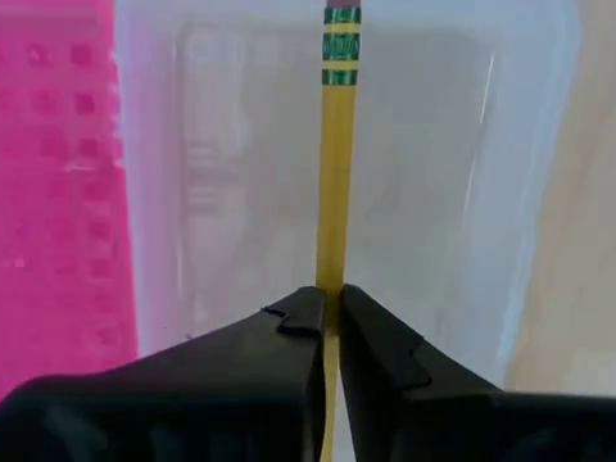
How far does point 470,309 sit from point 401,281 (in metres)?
0.036

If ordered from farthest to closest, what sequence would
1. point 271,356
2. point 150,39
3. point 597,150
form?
point 597,150
point 150,39
point 271,356

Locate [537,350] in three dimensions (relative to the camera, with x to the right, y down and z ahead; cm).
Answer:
(10.6, 5.6, 20.1)

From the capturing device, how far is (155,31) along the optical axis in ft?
0.501

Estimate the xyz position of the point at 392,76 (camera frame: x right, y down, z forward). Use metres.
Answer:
(0.032, -0.059, 0.163)

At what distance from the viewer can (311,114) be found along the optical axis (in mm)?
164

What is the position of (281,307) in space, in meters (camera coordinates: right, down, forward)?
(-0.006, 0.016, 0.088)

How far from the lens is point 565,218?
184 millimetres

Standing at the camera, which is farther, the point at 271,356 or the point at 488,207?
the point at 488,207

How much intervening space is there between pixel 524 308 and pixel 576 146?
0.237ft

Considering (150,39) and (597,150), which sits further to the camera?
(597,150)

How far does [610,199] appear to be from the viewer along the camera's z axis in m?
0.183

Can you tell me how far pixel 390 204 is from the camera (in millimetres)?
175

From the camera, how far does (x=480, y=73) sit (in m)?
0.165

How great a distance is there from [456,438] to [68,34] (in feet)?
0.582

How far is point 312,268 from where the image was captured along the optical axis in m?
0.179

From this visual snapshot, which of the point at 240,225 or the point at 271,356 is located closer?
the point at 271,356

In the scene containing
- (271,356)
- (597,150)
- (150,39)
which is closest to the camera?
(271,356)

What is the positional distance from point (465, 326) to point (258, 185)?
0.373 ft

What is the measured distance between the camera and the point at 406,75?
16.3 cm

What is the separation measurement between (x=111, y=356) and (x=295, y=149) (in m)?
0.127

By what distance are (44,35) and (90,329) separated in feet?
0.406

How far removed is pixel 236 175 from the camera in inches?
6.60
